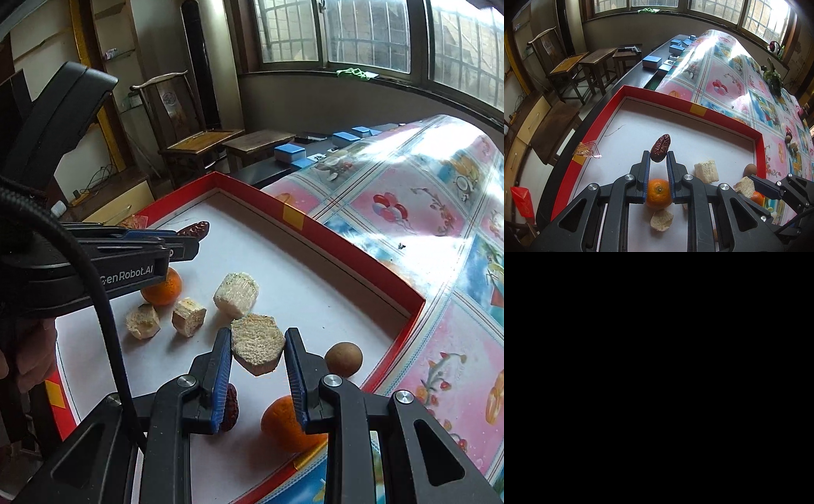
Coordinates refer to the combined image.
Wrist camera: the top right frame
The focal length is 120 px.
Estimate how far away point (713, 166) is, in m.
0.12
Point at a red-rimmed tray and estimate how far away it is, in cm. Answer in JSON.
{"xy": [697, 110], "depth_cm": 17.5}
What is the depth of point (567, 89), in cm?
126.4
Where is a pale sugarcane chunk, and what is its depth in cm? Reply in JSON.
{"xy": [662, 220], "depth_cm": 9.5}
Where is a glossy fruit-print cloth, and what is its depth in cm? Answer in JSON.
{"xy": [736, 81], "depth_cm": 26.5}
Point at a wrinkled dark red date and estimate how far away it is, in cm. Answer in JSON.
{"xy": [660, 148], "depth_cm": 11.9}
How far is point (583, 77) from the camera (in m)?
1.34
